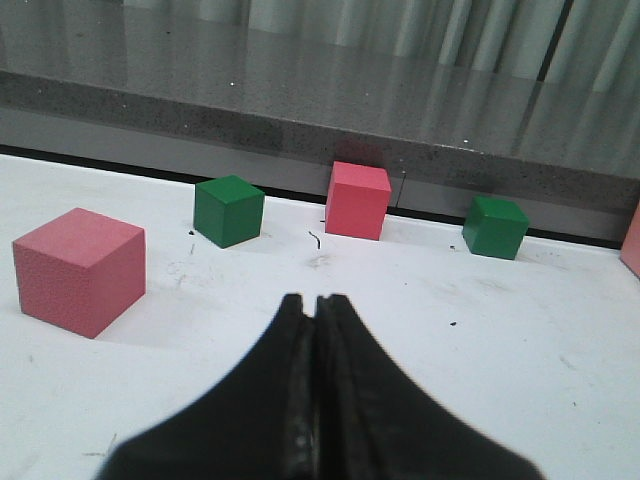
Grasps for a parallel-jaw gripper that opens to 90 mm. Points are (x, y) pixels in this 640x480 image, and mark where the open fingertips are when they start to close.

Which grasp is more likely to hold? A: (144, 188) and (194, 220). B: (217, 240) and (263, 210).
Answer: B

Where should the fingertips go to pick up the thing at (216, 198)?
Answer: [[192, 228], [267, 210]]

